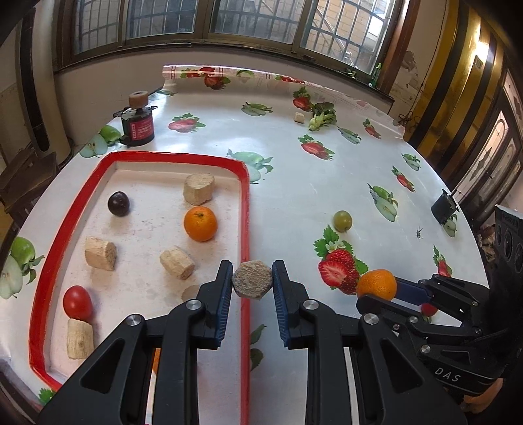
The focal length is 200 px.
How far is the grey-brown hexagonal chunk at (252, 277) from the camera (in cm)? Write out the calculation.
Real size ≈ 2.3 cm
Edge pixels: (252, 260), (252, 299)
Size in the image = 299 - 260 = 39 px
Distance from the camera = focal length × real size / size in the image = 200 × 2.3 / 39 = 11.8 cm
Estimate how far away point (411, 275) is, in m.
0.225
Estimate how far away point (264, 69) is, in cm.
104.3
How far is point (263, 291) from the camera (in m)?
0.109
